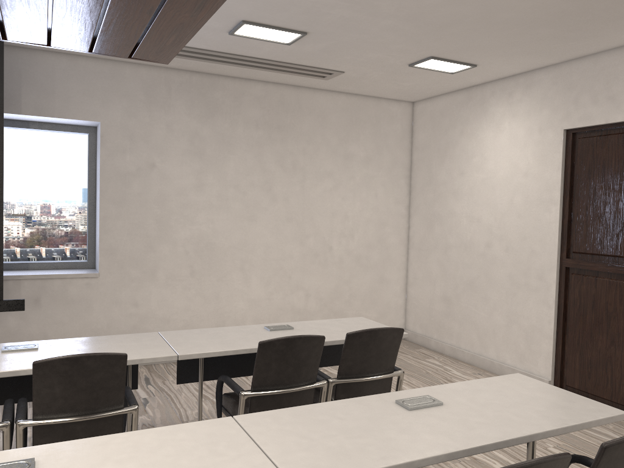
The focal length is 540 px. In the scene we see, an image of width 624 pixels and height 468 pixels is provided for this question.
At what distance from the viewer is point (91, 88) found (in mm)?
5007

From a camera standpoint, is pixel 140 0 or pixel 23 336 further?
pixel 23 336

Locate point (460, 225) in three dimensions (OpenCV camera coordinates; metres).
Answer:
(1.62, -0.09, 5.87)

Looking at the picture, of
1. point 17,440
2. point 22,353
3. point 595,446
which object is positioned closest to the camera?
point 17,440

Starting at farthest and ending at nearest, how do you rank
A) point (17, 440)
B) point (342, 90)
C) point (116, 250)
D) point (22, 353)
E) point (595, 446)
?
point (342, 90), point (116, 250), point (595, 446), point (22, 353), point (17, 440)

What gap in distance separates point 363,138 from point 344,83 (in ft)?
2.66

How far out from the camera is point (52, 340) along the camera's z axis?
3118mm

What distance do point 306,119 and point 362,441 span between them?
15.1 ft

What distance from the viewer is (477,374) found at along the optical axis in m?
5.34

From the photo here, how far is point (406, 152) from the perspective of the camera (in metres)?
6.62

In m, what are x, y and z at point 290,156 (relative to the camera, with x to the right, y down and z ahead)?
(-0.24, -0.85, 5.94)

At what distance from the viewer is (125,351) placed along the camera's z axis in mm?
2931

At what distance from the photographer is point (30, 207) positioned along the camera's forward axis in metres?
5.21

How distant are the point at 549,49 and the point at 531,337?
8.32 feet

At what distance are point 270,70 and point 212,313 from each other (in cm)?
253

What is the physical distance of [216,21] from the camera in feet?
12.9

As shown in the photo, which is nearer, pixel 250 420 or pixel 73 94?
pixel 250 420

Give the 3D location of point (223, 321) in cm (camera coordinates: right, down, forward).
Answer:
(-93, 92, 570)

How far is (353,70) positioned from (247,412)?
353 centimetres

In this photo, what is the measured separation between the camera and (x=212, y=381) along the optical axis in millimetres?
4883

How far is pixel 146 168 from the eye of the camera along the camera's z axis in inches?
207

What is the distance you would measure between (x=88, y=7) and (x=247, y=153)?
10.8 ft

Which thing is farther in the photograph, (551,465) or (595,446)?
(595,446)
